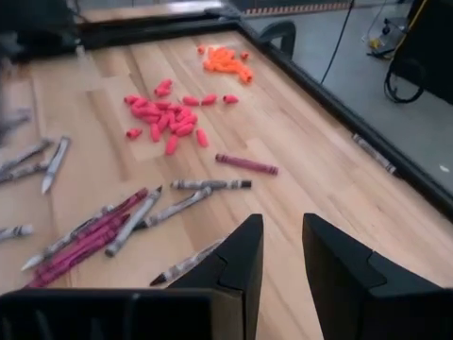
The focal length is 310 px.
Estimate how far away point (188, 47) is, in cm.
58.2
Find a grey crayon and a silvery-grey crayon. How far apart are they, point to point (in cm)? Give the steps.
Grey crayon: pixel (179, 184), depth ≈ 34.6 cm
Silvery-grey crayon: pixel (114, 246), depth ≈ 28.4 cm
Offset in the image plane ≈ 7.1 cm
Depth offset = 34.6 - 28.4 = 6.2 cm
Total distance = √(offset in the image plane² + depth offset²) = √(7.1² + 6.2²) = 9.4 cm
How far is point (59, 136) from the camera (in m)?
0.383
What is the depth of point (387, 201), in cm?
36.7
